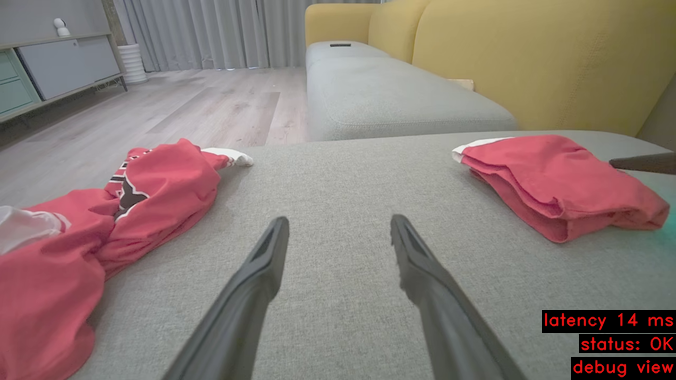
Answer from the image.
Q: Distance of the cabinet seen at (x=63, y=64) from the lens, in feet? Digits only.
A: 5.6
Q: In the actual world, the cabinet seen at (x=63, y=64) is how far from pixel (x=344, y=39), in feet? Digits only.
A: 7.5
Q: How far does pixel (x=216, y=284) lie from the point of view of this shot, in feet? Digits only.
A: 0.7
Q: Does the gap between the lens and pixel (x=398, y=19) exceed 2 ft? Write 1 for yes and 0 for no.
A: 1
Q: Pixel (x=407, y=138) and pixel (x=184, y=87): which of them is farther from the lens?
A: pixel (x=184, y=87)
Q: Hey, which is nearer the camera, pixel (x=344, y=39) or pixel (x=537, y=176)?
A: pixel (x=537, y=176)
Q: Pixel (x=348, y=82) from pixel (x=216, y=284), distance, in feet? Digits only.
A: 2.8
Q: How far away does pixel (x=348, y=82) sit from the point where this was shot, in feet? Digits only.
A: 2.9
